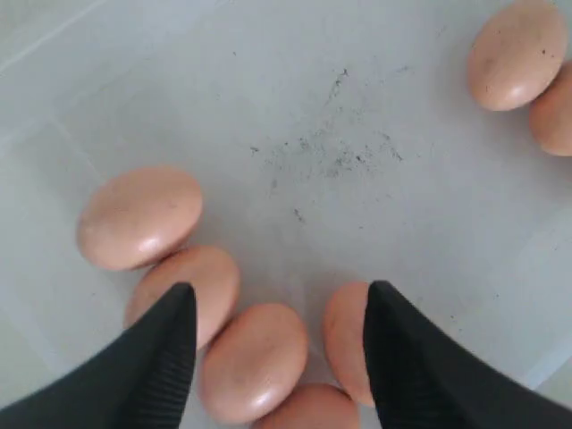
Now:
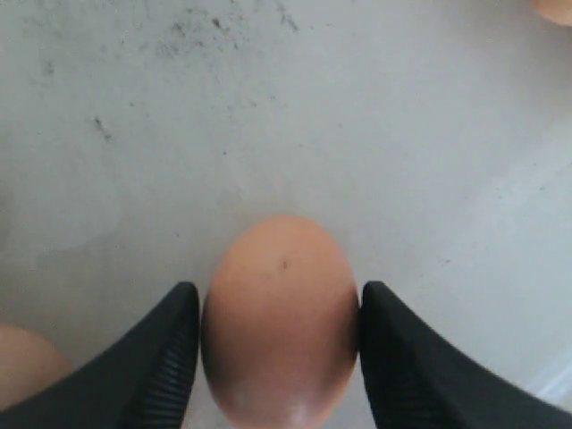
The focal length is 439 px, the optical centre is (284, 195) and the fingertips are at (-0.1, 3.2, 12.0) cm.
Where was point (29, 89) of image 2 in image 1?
[265, 195]
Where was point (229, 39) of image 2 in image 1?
[364, 166]
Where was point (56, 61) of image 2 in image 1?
[278, 181]
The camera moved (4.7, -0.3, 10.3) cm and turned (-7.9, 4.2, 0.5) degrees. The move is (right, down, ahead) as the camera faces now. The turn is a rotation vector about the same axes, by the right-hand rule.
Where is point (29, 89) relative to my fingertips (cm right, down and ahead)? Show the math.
Same point in image 1: (265, 195)
Lens distortion: small
Without the rotation = (265, 195) rotated by (7.9, -4.2, -0.5) degrees = (232, 134)
Parallax in x = 232 - 29 = 203 px
Pixels from centre = 232 - 284 = -52 px
Depth = (focal length * move right - pixels from centre * move ahead) / parallax = (439 * 4.7 - (-52) * 10.3) / 203 = (2063.3 - (-535.6)) / 203 = 2598.9 / 203 = 12.8 cm
Right of the camera: about -7.3 cm
Down from the camera: about -3.0 cm
From the fingertips = (right, down, depth) - fingertips = (-7.3, -3.0, 12.8) - (-0.1, 3.2, 12.0) = (-7.2, -6.2, 0.8) cm
If I closed now, would that point be between the fingertips? no
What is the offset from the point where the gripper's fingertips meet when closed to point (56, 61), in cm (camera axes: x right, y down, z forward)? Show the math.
Same point in image 1: (278, 181)
Lens distortion: small
Without the rotation = (278, 181) rotated by (7.9, -4.2, -0.5) degrees = (245, 120)
Parallax in x = 245 - 56 = 189 px
Pixels from centre = 245 - 284 = -39 px
Depth = (focal length * move right - pixels from centre * move ahead) / parallax = (439 * 4.7 - (-39) * 10.3) / 189 = (2063.3 - (-401.7)) / 189 = 2465 / 189 = 13.0 cm
Right of the camera = (x - centre x) * depth / focal length = (56 - 284) * 13.0 / 439 = -6.8 cm
Down from the camera = (y - centre y) * depth / focal length = (61 - 195) * 13.0 / 439 = -4.0 cm
From the fingertips = (right, down, depth) - fingertips = (-6.8, -4.0, 13.0) - (-0.1, 3.2, 12.0) = (-6.7, -7.2, 1.0) cm
If I closed now, would that point be between the fingertips? no
